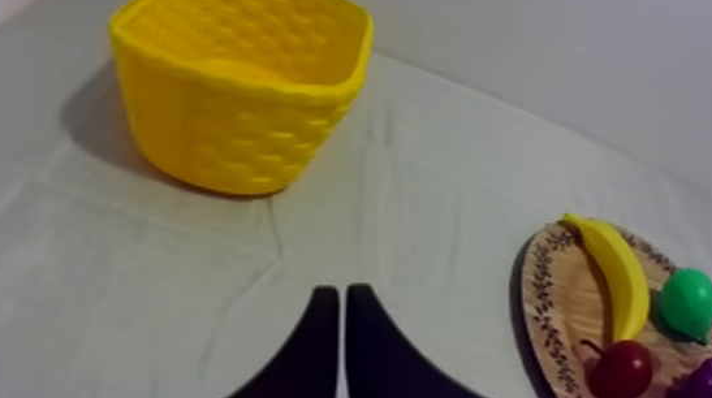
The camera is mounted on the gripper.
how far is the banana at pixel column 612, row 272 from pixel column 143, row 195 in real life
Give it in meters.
Around 0.441 meters.
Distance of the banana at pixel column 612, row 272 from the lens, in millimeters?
Around 457 millimeters.
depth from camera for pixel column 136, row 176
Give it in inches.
Around 15.1 inches.
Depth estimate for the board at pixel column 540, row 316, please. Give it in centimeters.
Around 39.4 centimeters.
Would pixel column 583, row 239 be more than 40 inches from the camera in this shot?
Nope.
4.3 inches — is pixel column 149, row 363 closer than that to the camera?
Nope.
